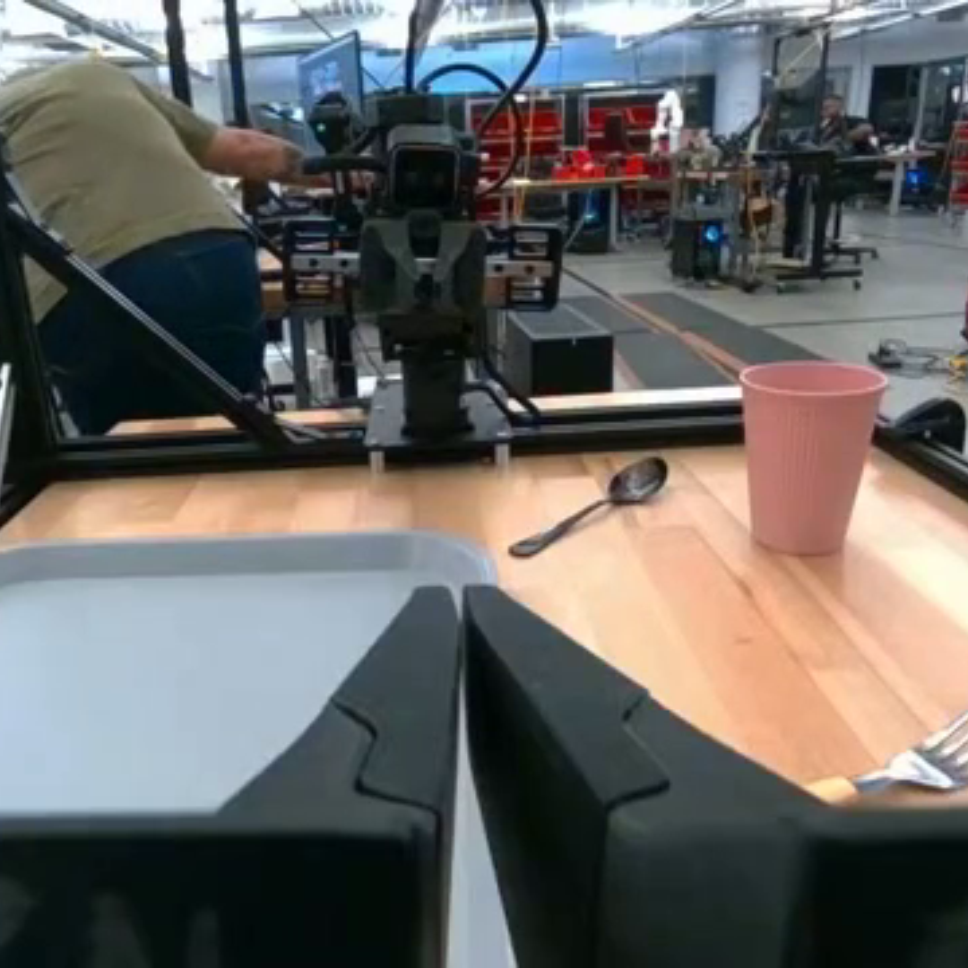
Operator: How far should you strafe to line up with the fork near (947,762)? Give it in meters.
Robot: 0.220 m right
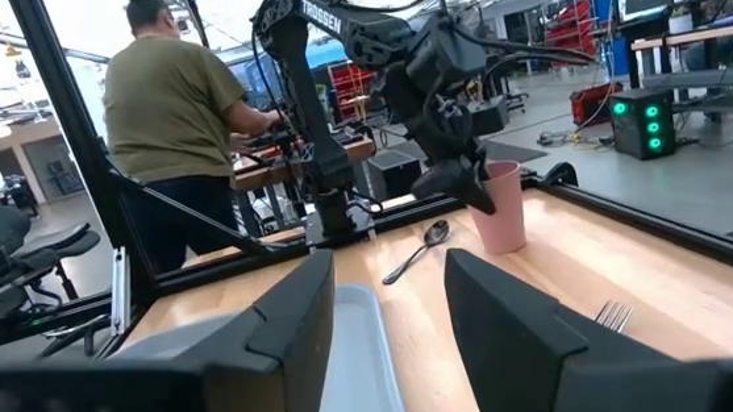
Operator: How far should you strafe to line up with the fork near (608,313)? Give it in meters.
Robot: 0.225 m right
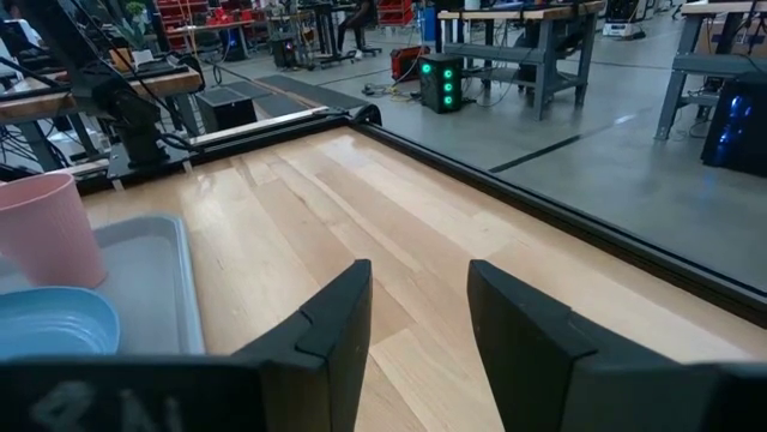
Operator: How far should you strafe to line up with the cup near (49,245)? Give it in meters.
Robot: 0.314 m left
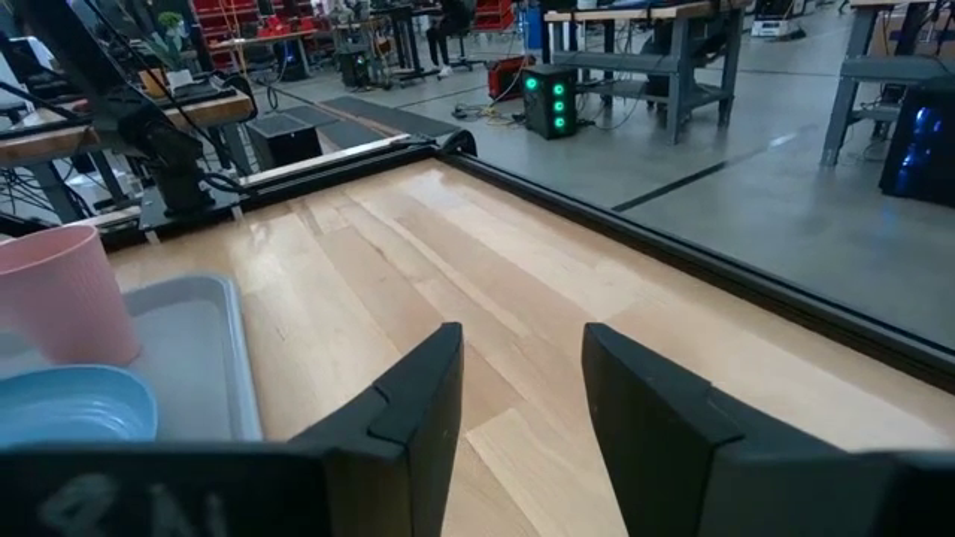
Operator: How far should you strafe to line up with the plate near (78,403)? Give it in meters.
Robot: 0.296 m left
